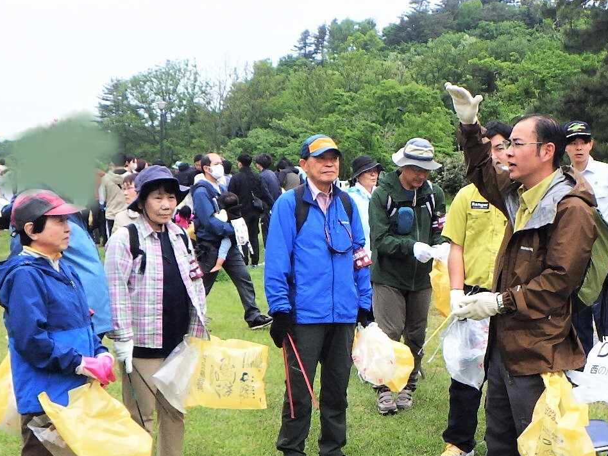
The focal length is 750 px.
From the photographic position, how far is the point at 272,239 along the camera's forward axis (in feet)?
14.9

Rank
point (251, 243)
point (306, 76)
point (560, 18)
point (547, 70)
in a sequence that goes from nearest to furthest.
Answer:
point (251, 243) < point (560, 18) < point (547, 70) < point (306, 76)

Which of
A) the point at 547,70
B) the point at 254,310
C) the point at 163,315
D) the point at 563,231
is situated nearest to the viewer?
the point at 563,231

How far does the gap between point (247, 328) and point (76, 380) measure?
18.2ft

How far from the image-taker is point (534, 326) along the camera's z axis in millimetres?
3317

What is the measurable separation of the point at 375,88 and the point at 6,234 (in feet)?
66.1

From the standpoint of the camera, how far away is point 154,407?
4.59 metres

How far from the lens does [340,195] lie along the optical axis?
4752 mm

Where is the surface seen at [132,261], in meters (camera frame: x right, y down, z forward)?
(-0.94, 0.19, 4.26)

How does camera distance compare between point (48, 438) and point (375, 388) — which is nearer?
point (48, 438)

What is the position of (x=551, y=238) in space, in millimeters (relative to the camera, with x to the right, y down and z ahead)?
(1107, 45, 3290)

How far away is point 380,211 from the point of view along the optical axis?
5.80 metres

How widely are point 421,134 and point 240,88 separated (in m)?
17.3

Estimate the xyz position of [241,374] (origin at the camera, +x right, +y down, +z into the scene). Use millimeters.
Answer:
(-359, 850, 4382)

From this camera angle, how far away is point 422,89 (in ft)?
114

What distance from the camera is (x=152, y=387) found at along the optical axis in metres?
4.41

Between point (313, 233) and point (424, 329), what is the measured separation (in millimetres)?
2116

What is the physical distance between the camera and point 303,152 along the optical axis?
15.2 ft

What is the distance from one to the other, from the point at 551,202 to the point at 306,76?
47.2m

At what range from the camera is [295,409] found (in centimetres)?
463

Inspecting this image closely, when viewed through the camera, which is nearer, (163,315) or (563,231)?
(563,231)

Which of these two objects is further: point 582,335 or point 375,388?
point 375,388

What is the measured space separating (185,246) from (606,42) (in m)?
22.6
